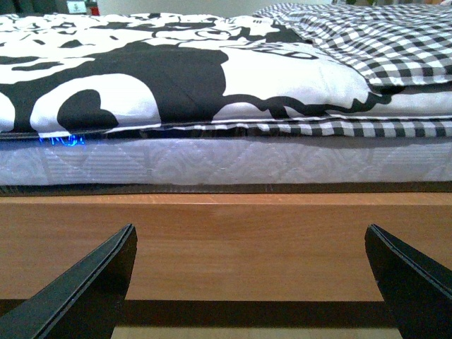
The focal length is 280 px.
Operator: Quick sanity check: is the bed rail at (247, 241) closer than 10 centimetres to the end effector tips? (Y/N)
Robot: N
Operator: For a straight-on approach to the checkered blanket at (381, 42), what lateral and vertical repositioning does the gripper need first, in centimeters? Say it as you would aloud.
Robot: right by seventeen centimetres, then up by four centimetres
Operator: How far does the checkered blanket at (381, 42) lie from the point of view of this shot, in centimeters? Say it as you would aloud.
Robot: thirty-three centimetres
